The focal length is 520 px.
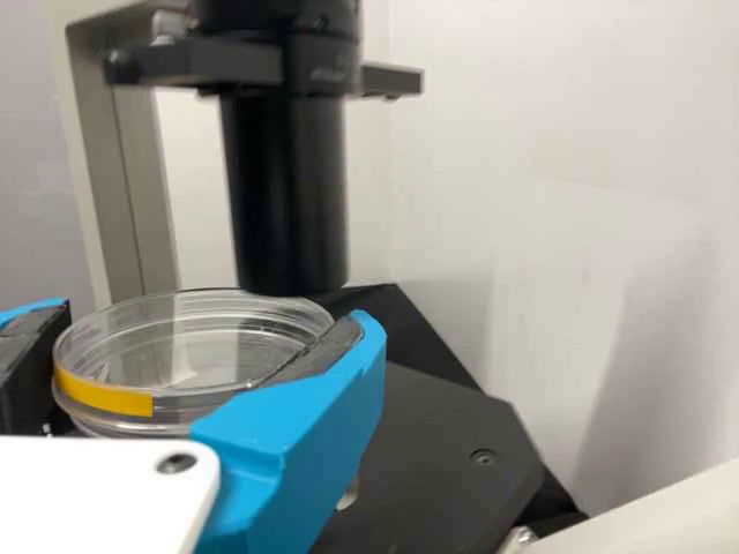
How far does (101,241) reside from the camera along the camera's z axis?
0.962ft

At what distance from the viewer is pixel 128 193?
0.300m

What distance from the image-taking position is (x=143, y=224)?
1.018ft

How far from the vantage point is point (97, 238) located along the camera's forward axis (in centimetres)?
29.3

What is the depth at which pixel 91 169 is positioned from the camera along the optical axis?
0.925 feet

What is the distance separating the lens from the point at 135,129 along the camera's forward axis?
0.295 metres

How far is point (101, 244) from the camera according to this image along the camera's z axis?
0.293 m

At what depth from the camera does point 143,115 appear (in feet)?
0.971
